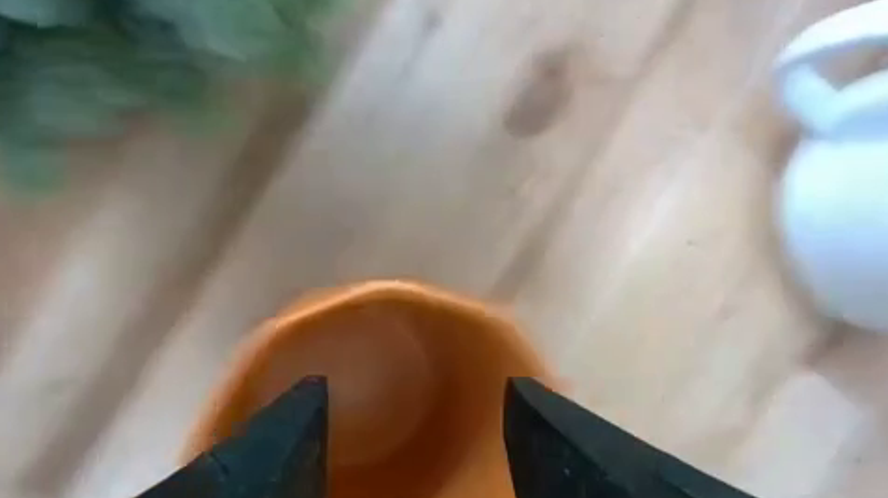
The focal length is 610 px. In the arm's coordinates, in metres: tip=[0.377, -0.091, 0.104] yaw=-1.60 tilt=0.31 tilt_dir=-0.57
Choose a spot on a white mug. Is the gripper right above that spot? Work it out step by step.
White mug: pixel (870, 221)
Going straight down, the gripper lands at: (354, 332)
Offset right in the image ≈ 0.171 m
Offset up in the image ≈ 0.037 m
Image right, in the arm's axes = (cos(yaw), sin(yaw)) = (cos(-1.60), sin(-1.60)) = (-0.029, -1.000)
Image up, in the arm's axes = (-sin(yaw), cos(yaw)) = (1.000, -0.029)
Move = offset right × image right + offset up × image up = 0.171 × (-0.029, -1.000) + 0.037 × (1.000, -0.029) = (0.032, -0.172) m
Goal = tip + move = (0.377, -0.091) + (0.032, -0.172) = (0.409, -0.263) m
Distance to move = √(0.032² + (-0.172)²) = 0.175 m
Lined up (within 0.02 m)? 0.175 ≥ 0.02, so no
